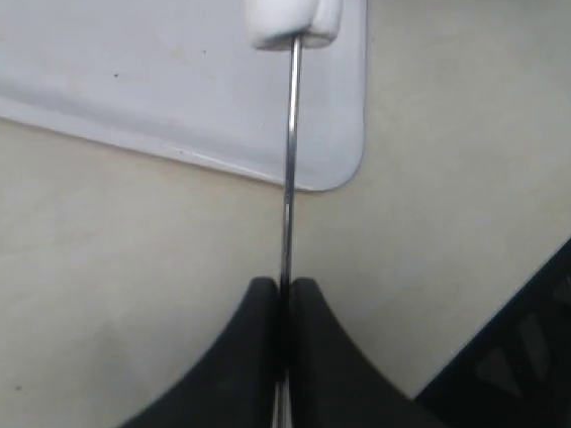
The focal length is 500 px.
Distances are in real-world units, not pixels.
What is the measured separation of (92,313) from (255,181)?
0.271 feet

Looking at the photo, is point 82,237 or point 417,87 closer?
point 82,237

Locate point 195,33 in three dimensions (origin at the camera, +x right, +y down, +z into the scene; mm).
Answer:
(-39, -79, 212)

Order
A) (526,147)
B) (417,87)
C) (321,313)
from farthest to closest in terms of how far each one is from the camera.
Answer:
1. (526,147)
2. (417,87)
3. (321,313)

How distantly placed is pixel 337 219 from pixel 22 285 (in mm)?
132

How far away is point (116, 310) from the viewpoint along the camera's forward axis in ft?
0.57

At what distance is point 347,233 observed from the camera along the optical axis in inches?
9.24

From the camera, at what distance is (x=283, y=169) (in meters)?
0.22

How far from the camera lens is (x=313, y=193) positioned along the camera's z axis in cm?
22.9

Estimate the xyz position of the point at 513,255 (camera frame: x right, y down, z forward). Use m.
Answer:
(0.134, 0.024, 0.297)

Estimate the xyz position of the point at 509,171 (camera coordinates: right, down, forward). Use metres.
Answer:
(0.140, -0.027, 0.314)

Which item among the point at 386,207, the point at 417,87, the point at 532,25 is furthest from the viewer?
the point at 532,25

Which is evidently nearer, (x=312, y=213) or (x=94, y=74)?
(x=94, y=74)

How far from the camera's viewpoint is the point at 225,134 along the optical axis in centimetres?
21.0

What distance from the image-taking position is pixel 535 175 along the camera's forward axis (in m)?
0.33

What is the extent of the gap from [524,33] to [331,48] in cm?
18.9

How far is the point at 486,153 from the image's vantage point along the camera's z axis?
305mm

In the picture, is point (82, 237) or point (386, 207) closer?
point (82, 237)

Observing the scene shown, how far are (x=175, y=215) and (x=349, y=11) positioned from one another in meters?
0.15

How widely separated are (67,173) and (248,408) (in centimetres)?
13.5

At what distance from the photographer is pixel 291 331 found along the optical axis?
0.10m

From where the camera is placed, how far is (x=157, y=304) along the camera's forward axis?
0.598 feet
